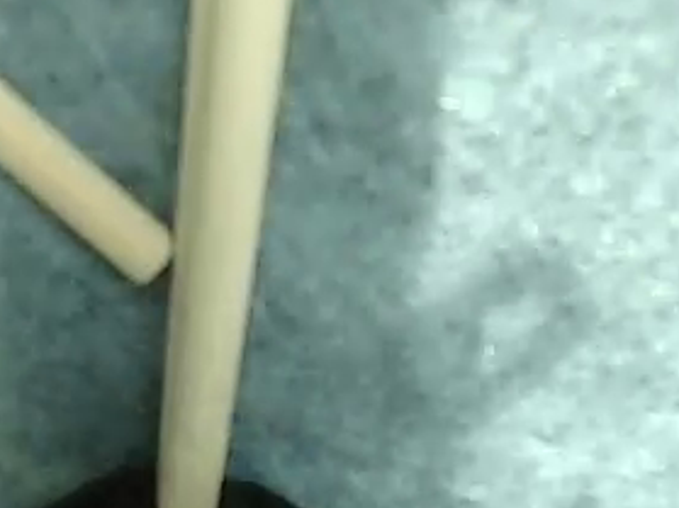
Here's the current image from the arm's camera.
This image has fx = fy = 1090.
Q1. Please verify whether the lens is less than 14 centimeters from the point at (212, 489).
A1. Yes.

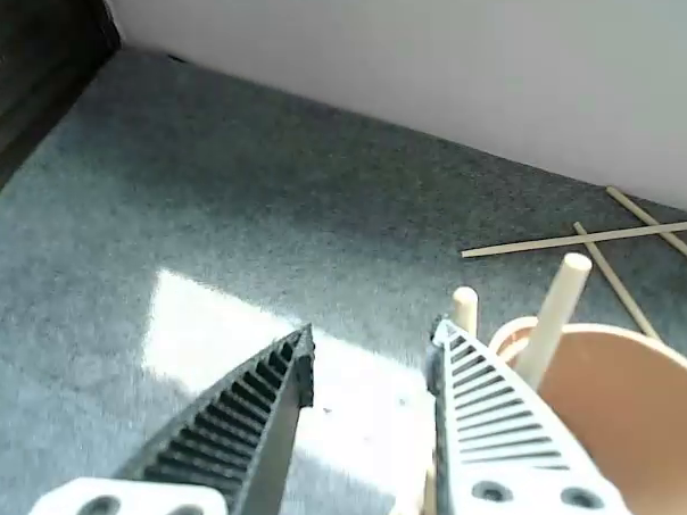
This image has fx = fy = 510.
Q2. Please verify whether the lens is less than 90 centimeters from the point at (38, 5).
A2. Yes.

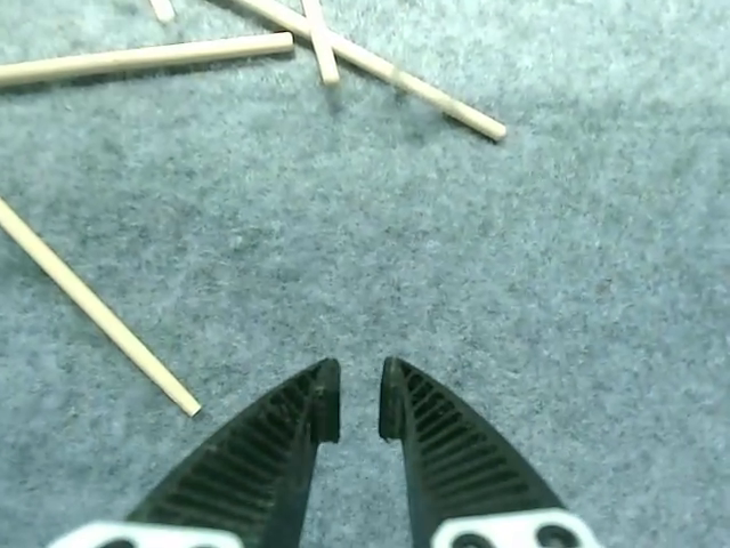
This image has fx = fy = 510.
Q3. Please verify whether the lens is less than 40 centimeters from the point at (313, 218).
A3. Yes.

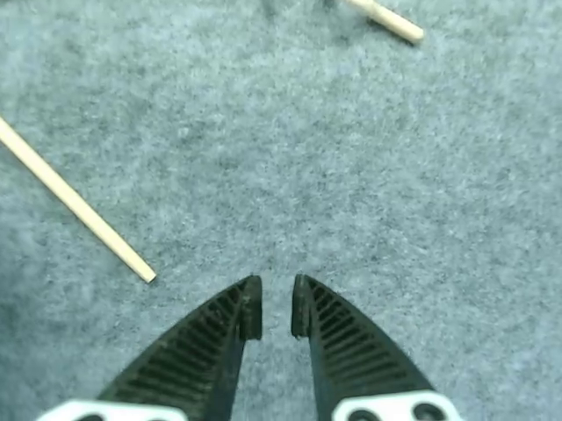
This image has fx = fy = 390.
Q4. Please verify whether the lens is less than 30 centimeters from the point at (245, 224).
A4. Yes.

